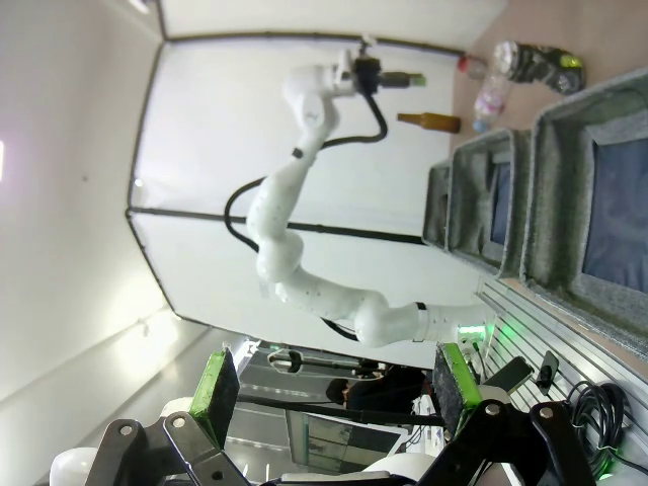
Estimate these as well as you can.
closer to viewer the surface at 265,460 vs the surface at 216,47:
surface at 216,47
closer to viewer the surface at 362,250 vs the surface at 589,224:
surface at 589,224
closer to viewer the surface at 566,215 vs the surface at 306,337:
surface at 566,215
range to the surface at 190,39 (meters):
1.6
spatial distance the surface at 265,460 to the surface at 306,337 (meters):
1.9
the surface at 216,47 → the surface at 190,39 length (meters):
0.2
